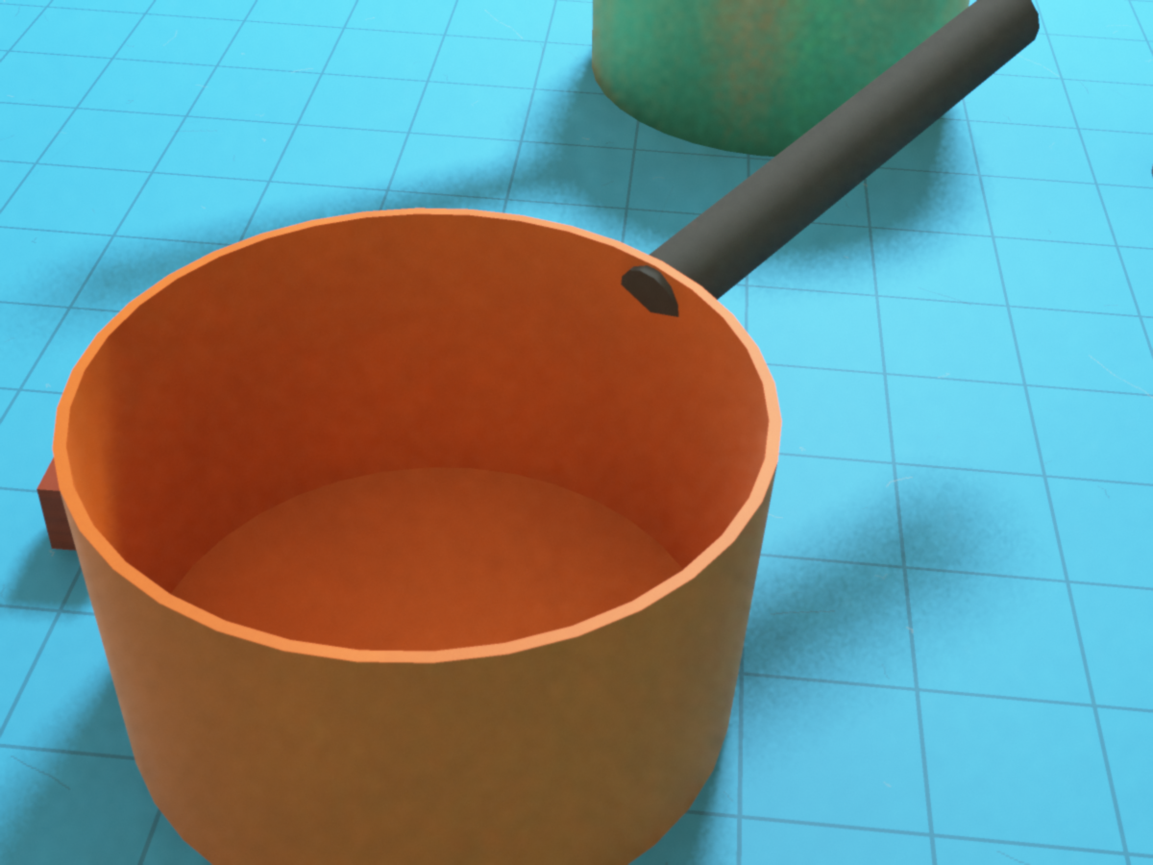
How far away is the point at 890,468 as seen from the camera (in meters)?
0.50

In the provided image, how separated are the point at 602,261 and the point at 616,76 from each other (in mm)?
274

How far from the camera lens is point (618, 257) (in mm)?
421

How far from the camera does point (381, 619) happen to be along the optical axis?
0.43 meters

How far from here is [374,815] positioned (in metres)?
0.34

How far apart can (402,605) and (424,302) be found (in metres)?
0.09

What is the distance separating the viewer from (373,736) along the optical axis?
0.32 metres

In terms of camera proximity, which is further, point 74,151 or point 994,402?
point 74,151

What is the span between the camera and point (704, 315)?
0.40 meters

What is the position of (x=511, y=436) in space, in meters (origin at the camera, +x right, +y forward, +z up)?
(-0.020, 0.476, -0.001)

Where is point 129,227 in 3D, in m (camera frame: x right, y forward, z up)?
(-0.172, 0.596, 0.079)

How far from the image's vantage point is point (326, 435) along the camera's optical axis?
467 mm

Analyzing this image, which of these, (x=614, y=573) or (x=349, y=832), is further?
(x=614, y=573)

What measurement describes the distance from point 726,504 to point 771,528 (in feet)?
0.21

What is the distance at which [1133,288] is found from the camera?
585mm

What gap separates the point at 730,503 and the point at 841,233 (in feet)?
0.76

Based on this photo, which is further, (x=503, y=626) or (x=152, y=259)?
(x=152, y=259)

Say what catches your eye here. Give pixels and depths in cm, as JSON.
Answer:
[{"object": "pot", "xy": [453, 510], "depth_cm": 47.1}]
